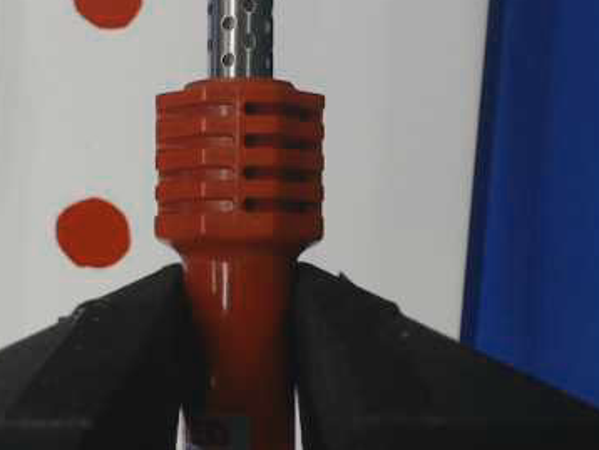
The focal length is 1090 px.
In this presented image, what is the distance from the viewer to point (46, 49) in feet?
0.94

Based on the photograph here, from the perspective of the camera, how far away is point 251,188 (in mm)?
147

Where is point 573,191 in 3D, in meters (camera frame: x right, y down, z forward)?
(0.086, -0.010, 0.346)

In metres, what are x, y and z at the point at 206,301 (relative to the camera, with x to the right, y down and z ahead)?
(-0.013, 0.011, 0.150)

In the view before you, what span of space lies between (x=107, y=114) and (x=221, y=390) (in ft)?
0.51

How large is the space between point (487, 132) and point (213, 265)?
0.20m

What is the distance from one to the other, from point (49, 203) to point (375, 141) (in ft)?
0.32

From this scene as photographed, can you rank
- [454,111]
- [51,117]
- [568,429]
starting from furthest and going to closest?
[454,111] > [51,117] > [568,429]

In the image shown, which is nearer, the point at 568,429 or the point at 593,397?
the point at 568,429

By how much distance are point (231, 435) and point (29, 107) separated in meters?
0.16

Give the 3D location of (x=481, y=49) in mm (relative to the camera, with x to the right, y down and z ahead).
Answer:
(54, -53, 330)

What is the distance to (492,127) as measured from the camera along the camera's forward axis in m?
0.34

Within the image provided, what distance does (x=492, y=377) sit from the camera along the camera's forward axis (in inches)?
3.82

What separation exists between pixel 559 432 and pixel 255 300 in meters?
0.07

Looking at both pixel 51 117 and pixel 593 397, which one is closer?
pixel 51 117

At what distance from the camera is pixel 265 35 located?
0.16 m

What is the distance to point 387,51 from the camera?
32.1cm

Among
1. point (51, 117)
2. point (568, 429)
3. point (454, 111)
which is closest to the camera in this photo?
point (568, 429)

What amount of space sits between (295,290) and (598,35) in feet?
0.74

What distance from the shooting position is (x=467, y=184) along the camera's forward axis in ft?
1.09

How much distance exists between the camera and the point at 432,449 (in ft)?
0.26

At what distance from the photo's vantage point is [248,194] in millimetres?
147
